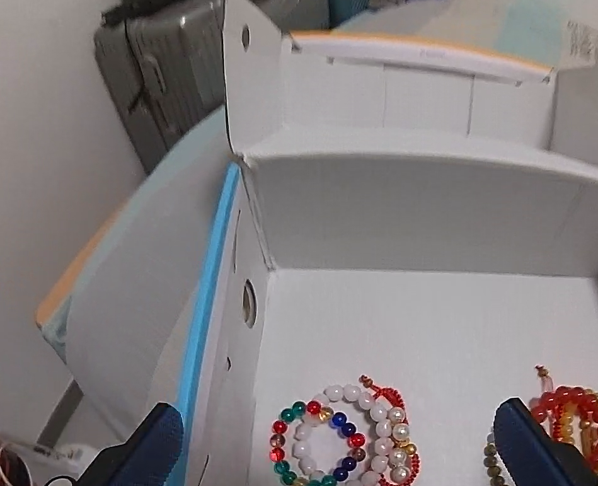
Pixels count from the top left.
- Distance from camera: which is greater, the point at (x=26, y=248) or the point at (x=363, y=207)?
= point at (x=26, y=248)
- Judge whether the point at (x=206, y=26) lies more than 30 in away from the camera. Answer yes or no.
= No.
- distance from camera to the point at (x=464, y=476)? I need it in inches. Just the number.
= 8.2
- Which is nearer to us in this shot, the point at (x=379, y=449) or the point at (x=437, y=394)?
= point at (x=379, y=449)
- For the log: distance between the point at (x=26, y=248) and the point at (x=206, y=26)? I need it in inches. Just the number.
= 20.5
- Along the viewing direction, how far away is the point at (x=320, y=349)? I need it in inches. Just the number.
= 11.0
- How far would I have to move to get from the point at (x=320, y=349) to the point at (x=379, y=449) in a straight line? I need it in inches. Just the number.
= 3.5
